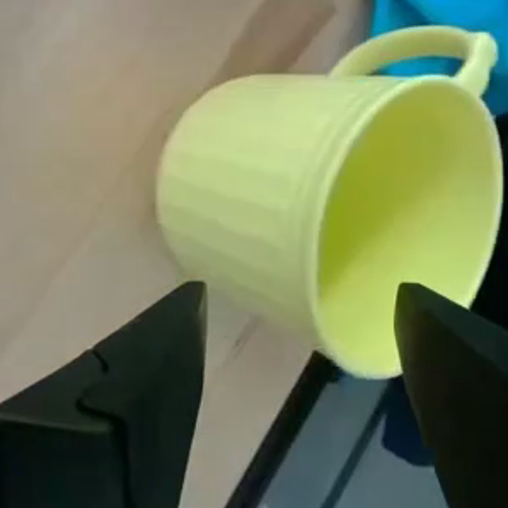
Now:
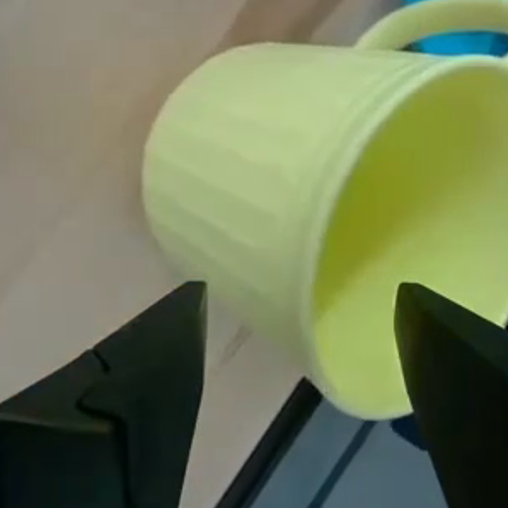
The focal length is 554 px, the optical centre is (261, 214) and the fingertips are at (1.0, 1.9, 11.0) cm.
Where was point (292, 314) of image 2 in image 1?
[303, 300]
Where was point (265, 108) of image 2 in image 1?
[263, 127]
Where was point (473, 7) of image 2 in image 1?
[424, 37]
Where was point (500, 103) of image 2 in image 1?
[453, 115]
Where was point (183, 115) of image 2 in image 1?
[189, 138]
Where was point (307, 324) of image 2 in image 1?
[315, 309]
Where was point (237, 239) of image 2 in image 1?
[246, 239]
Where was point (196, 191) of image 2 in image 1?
[209, 199]
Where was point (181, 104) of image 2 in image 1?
[187, 130]
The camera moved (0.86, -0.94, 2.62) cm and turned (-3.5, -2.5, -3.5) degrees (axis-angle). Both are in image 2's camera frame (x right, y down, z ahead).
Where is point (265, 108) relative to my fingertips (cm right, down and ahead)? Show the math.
Match in image 1: (263, 127)
Lens distortion: small
Corrected for the turn = (263, 127) rotated by (3.5, 2.5, 3.5) degrees = (294, 93)
Shift in x = 294 - 265 = 29 px
Pixels from centre = 294 - 261 = 33 px
Depth = (focal length * move right - pixels from centre * move ahead) / shift = (554 * 0.86 - 33 * 2.62) / 29 = (476.44 - 86.46) / 29 = 389.98 / 29 = 13.4 cm
Right of the camera = (x - centre x) * depth / focal length = (265 - 261) * 13.4 / 554 = 0.1 cm
Down from the camera = (y - centre y) * depth / focal length = (108 - 214) * 13.4 / 554 = -2.6 cm
From the fingertips = (right, down, depth) - fingertips = (0.1, -2.6, 13.4) - (1.0, 1.9, 11.0) = (-0.9, -4.5, 2.4) cm
Would the fingertips close on that exact spot? no
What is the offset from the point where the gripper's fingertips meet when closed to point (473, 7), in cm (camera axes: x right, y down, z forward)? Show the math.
Match in image 1: (424, 37)
Lens distortion: small
Corrected for the turn = (424, 37) rotated by (3.5, 2.5, 3.5) degrees = (466, 8)
Shift in x = 466 - 473 = -7 px, too small to triangulate
Depth by eye ~ 16.4 cm
Right of the camera = (x - centre x) * depth / focal length = (473 - 261) * 16.4 / 554 = 6.3 cm
Down from the camera = (y - centre y) * depth / focal length = (7 - 214) * 16.4 / 554 = -6.1 cm
From the fingertips = (right, down, depth) - fingertips = (6.3, -6.1, 16.4) - (1.0, 1.9, 11.0) = (5.3, -8.0, 5.4) cm
Would the fingertips close on that exact spot? no
